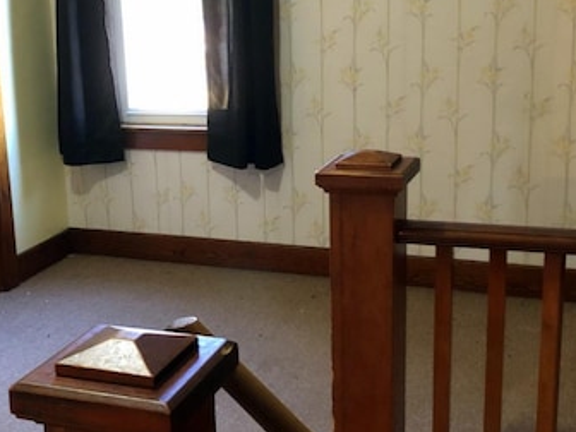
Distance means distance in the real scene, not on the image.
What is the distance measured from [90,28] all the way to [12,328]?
1504mm

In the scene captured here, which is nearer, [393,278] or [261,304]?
[393,278]

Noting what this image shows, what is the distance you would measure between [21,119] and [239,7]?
119 cm

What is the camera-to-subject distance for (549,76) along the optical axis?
12.0ft

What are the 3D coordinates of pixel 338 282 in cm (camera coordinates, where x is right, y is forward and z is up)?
(12, 204, -15)

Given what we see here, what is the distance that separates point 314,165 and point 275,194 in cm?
25

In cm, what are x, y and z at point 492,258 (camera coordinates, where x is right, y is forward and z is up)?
(46, 200, -9)

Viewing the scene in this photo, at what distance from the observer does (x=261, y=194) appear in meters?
4.19

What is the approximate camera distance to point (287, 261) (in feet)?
13.8

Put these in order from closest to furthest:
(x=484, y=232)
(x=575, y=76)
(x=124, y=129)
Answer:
(x=484, y=232) < (x=575, y=76) < (x=124, y=129)

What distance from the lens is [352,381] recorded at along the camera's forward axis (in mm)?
2081

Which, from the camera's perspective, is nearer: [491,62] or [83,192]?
[491,62]

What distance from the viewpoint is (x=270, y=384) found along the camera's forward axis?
3.12 metres

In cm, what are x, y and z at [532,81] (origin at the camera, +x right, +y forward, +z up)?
(101, 369, 56)

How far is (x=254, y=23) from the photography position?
12.6 ft

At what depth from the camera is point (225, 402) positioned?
9.72 feet

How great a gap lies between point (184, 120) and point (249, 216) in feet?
1.90

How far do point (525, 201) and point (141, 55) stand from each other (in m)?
1.95

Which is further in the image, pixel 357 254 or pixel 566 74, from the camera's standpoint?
pixel 566 74

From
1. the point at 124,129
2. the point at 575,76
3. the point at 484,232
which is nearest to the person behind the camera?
the point at 484,232

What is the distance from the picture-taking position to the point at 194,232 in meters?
4.34

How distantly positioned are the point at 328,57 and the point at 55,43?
1364mm

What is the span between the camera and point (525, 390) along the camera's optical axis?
10.0 ft
